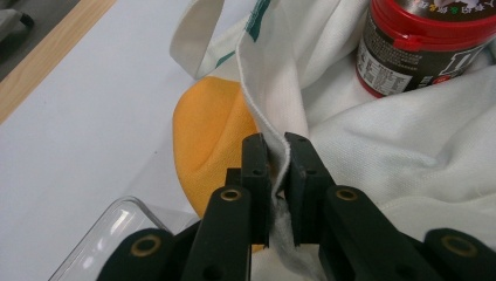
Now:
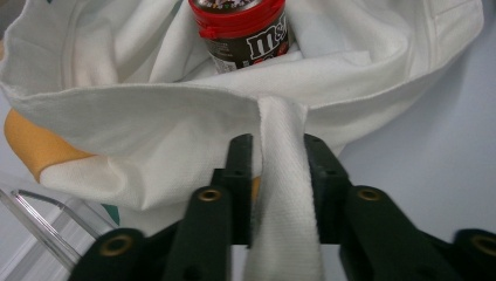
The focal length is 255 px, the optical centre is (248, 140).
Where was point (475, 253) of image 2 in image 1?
on the gripper
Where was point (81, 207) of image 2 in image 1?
hidden
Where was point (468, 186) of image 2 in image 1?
out of view
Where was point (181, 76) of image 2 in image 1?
[314, 77]
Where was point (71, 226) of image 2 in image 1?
hidden
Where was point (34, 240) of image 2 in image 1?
hidden
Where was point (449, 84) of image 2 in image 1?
out of view
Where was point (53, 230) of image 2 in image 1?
hidden
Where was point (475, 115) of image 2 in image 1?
out of view
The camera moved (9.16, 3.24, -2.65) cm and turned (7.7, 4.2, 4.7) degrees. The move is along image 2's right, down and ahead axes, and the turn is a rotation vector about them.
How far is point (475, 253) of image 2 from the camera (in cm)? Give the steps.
Match in image 1: it moves with the camera, so can't triangulate
Estimated depth ≈ 5.5 cm
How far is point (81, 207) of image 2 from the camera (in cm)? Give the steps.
Match in image 1: hidden, so can't triangulate
Estimated depth ≈ 19.4 cm
